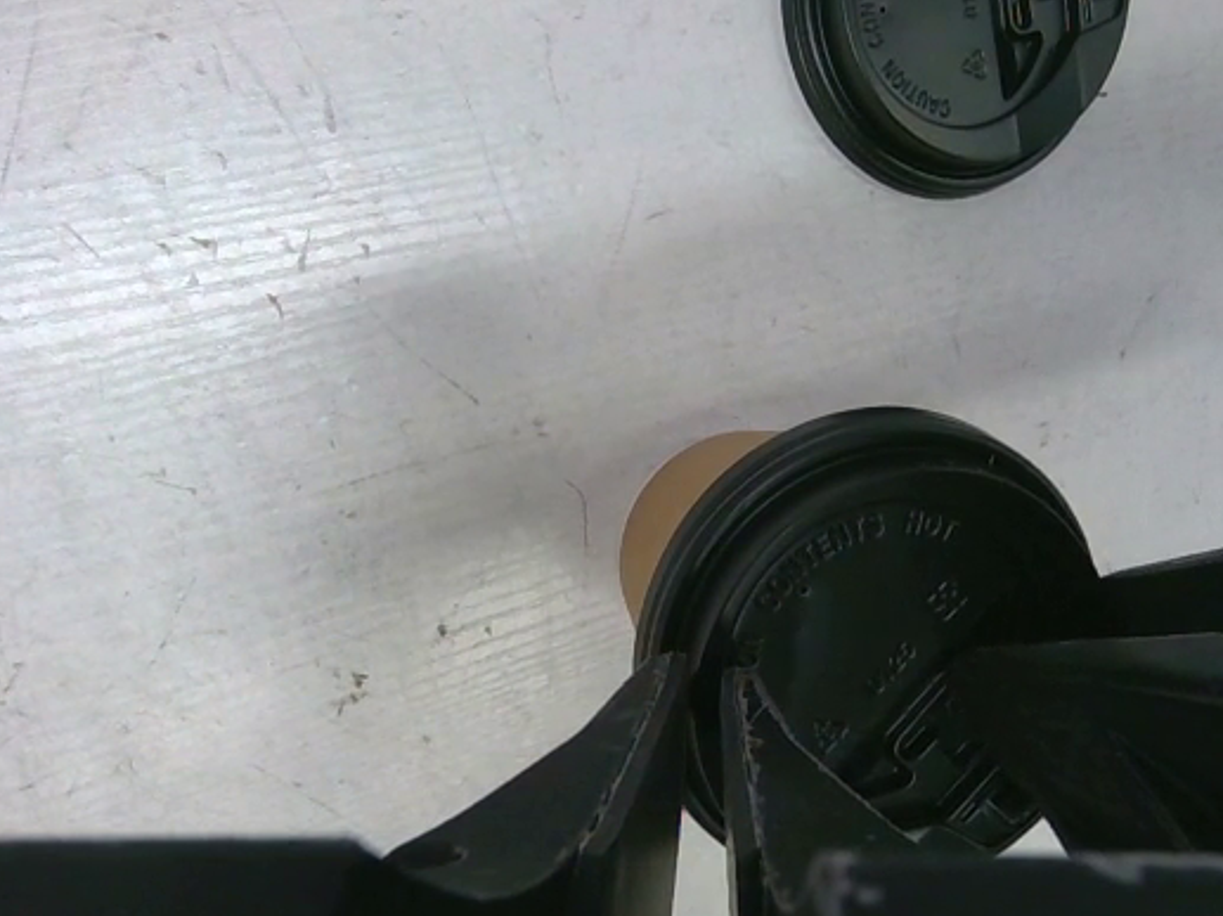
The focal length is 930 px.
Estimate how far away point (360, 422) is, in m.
0.217
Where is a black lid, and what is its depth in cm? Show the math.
Location: (945, 95)
Edges: (805, 97), (1094, 97)
Size in pixels = 1094 − 805 = 289 px
Real size ≈ 7.4 cm
Distance = focal length × real size / size in pixels = 930 × 7.4 / 289 = 23.8 cm
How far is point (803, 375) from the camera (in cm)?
24.9
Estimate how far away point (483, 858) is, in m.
0.072
